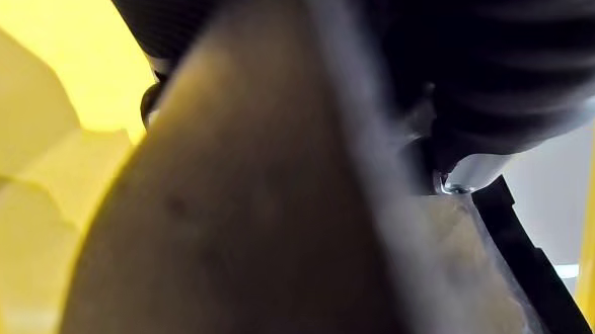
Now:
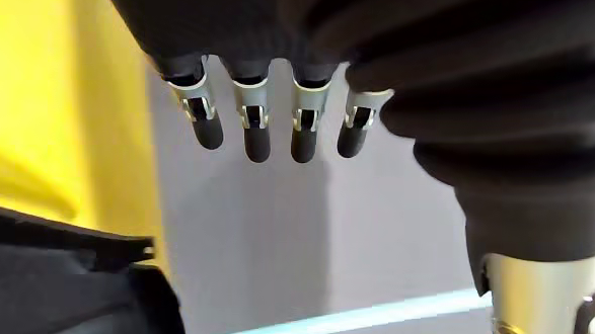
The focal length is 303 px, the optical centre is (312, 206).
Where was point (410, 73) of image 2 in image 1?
on the gripper
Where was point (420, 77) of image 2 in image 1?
on the gripper
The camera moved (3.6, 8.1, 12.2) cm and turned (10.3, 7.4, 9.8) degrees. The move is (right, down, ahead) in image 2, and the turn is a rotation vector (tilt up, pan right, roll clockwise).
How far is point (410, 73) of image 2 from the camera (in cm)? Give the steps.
Match in image 1: it moves with the camera, so can't triangulate
Depth by eye: about 6.7 cm
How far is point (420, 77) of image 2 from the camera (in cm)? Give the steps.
Match in image 1: it moves with the camera, so can't triangulate
Depth by eye: about 6.6 cm
